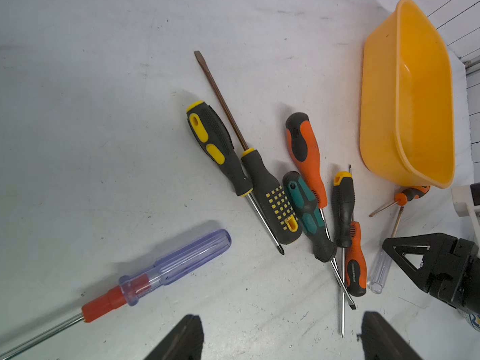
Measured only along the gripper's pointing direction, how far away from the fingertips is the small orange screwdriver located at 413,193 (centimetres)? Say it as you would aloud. twenty-six centimetres
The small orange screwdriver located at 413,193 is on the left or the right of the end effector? right
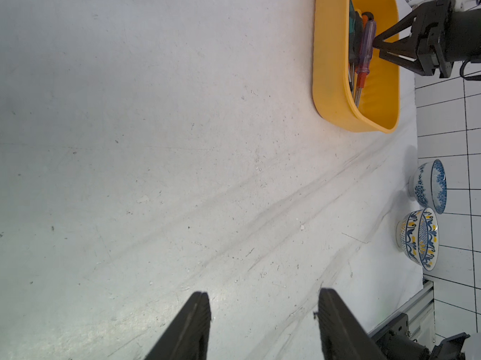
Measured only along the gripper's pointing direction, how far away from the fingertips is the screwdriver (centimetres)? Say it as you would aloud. thirty-five centimetres
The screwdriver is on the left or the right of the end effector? right
